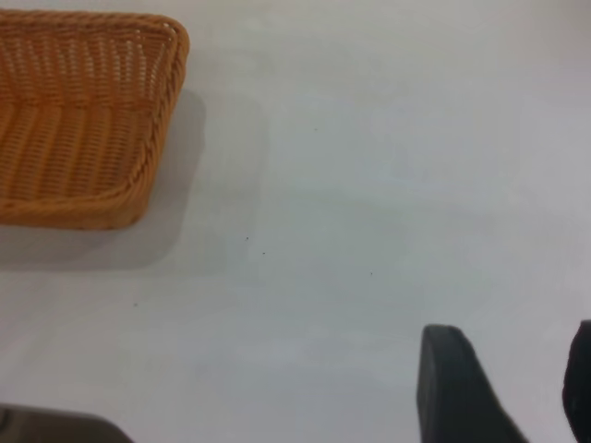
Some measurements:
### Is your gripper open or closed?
It is open, with a gap between its two dark fingers.

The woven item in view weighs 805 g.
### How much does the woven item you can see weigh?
805 g

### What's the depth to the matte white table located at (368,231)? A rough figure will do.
48 centimeters

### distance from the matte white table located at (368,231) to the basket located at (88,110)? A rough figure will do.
28 centimeters

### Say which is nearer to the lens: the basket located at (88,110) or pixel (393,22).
The basket located at (88,110)

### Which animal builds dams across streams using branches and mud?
The beaver

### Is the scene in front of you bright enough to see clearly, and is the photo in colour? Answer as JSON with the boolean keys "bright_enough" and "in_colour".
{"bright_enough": true, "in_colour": true}

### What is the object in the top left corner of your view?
It is an orange-brown woven basket.

